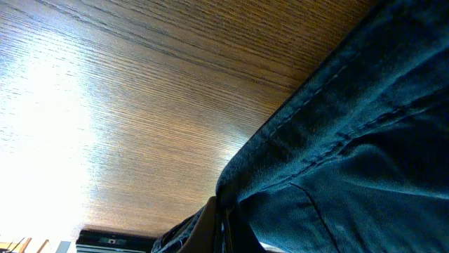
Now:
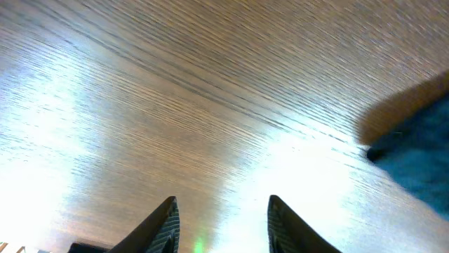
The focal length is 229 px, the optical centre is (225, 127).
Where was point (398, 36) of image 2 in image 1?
out of view
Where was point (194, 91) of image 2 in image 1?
[169, 53]
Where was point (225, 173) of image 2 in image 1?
[218, 143]
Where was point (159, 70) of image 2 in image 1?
[126, 33]
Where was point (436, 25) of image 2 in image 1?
out of view
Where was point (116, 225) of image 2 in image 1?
[120, 208]
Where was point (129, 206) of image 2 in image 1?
[128, 188]
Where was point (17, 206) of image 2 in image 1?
[18, 200]
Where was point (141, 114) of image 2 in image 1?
[118, 88]
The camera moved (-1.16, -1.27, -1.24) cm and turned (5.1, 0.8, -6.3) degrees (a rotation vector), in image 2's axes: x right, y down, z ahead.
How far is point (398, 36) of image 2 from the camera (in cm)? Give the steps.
Match in image 1: out of view, so can't triangulate
Depth: about 13.3 cm
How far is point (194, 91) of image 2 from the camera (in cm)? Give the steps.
Match in image 1: (169, 53)
Lens distortion: small
Without the rotation = (169, 53) rotated by (-5.1, -0.8, 6.3) degrees = (174, 69)
Parallax in y = 69 - 91 = -22 px
Pixels from centre = 69 - 127 = -58 px
Depth = (focal length * move down - pixels from centre * move ahead) / parallax = (229 * (-1.27) - (-58) * (-1.24)) / (-22) = (-290.83 - 71.92) / (-22) = -362.75 / (-22) = 16.5 cm
